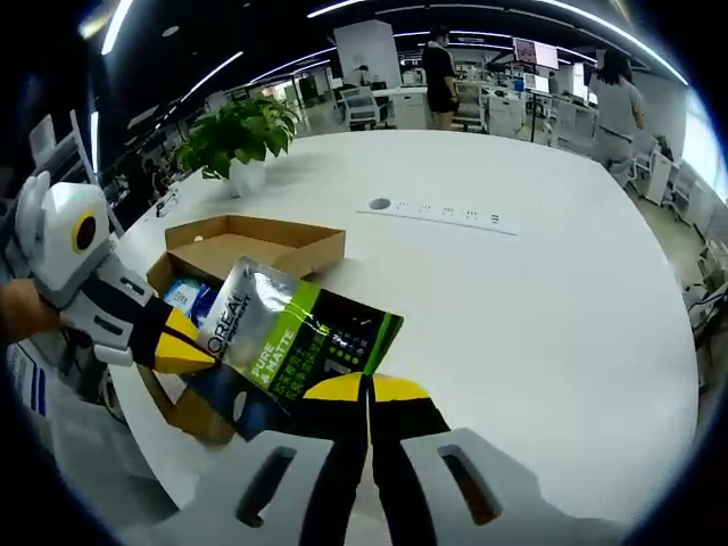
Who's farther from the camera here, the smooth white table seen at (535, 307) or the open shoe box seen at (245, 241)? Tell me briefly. The open shoe box, by depth.
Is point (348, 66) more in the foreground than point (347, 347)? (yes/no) No
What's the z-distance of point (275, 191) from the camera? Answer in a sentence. Its depth is about 59.7 centimetres.
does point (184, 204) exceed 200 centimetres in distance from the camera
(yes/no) No
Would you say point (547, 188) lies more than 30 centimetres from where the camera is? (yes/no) Yes
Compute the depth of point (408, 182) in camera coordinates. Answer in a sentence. The camera is 48.8 centimetres from point (408, 182).
